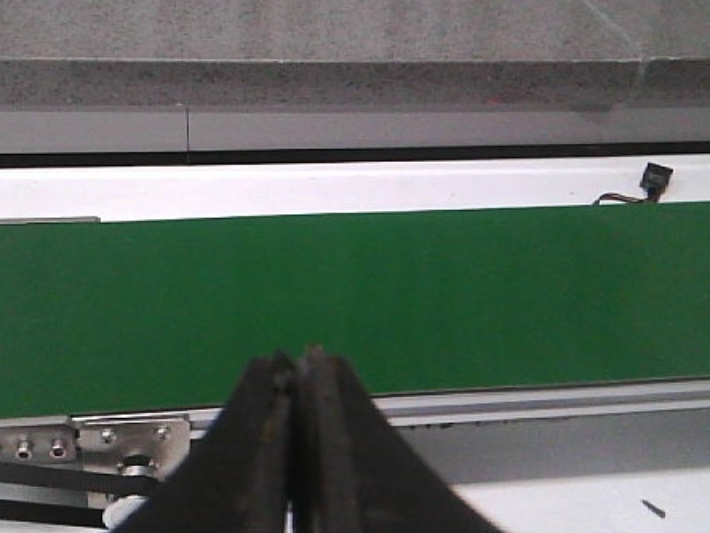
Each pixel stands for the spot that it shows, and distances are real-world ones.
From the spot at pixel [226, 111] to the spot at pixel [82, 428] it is 34.4 centimetres.
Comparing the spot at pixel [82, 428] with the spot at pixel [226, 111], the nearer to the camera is the spot at pixel [82, 428].
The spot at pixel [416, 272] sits 45.5 centimetres from the camera.
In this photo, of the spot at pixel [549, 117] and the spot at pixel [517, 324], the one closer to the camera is the spot at pixel [517, 324].
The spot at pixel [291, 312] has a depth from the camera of 41.9 centimetres.
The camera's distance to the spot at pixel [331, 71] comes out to 61.2 centimetres.
